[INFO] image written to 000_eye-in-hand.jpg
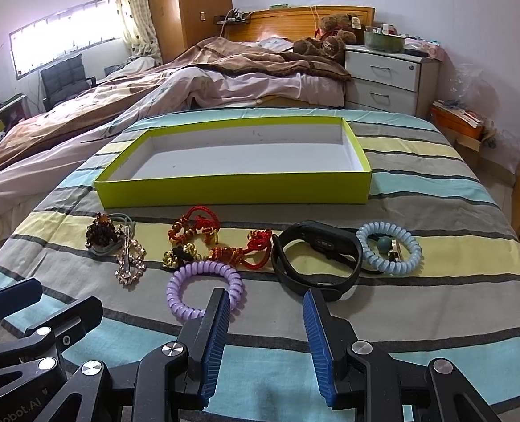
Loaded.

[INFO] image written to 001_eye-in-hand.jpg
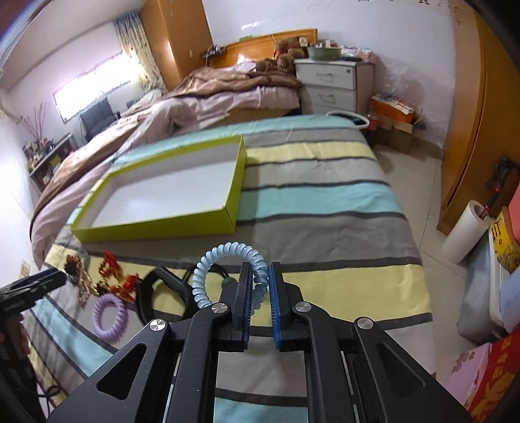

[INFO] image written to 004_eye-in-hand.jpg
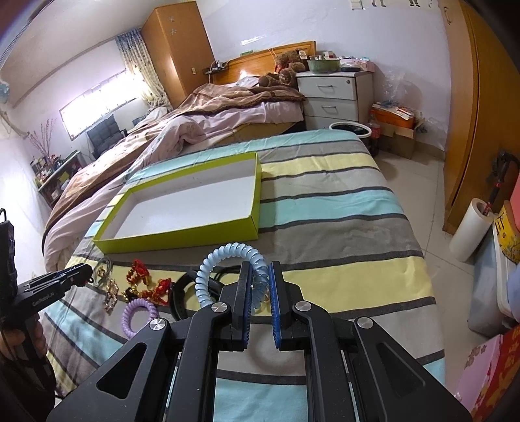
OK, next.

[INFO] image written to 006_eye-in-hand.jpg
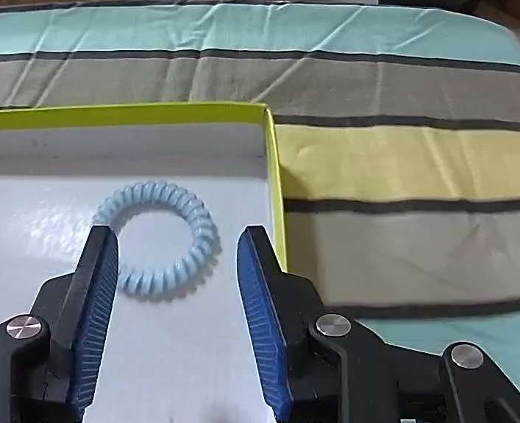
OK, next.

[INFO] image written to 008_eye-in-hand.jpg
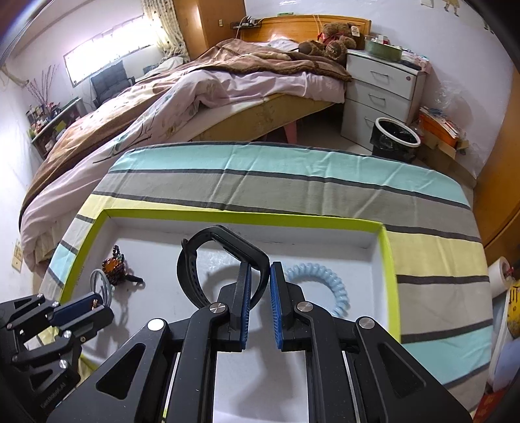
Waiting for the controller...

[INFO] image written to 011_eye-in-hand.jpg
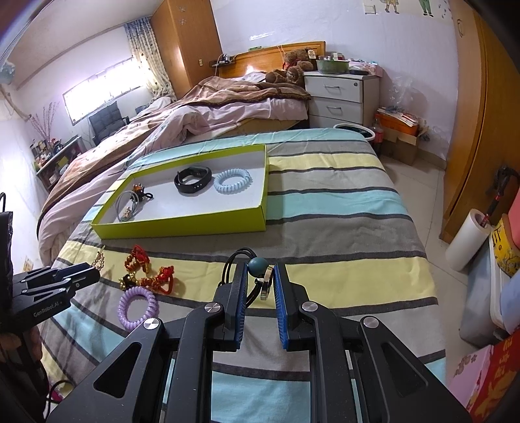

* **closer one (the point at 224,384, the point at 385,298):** the point at 224,384
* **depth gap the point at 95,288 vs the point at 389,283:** 0.048m
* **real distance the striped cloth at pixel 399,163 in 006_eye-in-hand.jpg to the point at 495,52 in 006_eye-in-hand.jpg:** 0.129m
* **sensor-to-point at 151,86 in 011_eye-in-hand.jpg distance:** 2.077m
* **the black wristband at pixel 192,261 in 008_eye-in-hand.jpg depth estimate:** 0.132m
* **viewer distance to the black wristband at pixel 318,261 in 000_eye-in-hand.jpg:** 0.193m
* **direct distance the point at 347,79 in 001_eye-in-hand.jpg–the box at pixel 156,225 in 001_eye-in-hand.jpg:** 1.145m
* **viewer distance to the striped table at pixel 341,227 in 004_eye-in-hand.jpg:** 0.194m
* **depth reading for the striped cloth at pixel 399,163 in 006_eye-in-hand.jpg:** 0.219m
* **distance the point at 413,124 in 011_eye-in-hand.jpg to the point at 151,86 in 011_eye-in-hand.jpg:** 3.048m
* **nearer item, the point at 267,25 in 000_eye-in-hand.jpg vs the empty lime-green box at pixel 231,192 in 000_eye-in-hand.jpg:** the empty lime-green box at pixel 231,192 in 000_eye-in-hand.jpg
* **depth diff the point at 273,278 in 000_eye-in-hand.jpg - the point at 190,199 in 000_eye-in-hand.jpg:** -0.069m
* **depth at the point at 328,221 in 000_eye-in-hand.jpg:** 0.225m
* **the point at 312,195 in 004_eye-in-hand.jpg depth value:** 0.245m
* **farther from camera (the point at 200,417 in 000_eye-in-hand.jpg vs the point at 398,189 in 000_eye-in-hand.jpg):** the point at 398,189 in 000_eye-in-hand.jpg
